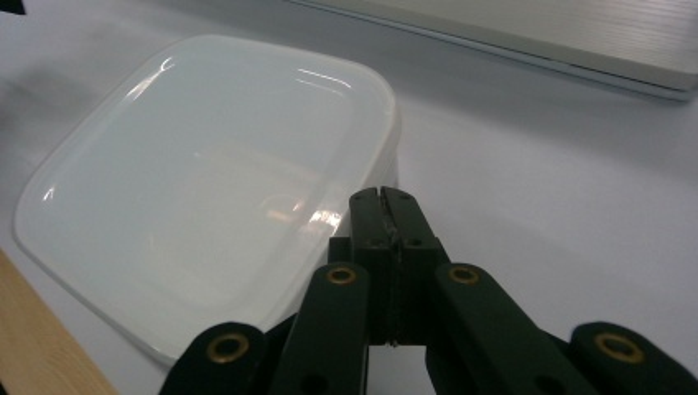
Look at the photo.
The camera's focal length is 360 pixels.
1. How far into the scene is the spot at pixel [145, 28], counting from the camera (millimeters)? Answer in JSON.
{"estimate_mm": 302}
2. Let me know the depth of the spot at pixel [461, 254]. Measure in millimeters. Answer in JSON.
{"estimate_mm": 156}
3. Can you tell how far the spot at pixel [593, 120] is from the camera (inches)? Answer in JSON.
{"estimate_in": 7}
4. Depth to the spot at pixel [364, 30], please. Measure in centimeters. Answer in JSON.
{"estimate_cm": 24}
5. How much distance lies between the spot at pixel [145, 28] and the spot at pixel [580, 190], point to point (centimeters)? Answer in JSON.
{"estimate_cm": 34}
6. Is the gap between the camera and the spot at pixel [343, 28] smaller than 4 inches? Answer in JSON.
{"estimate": false}
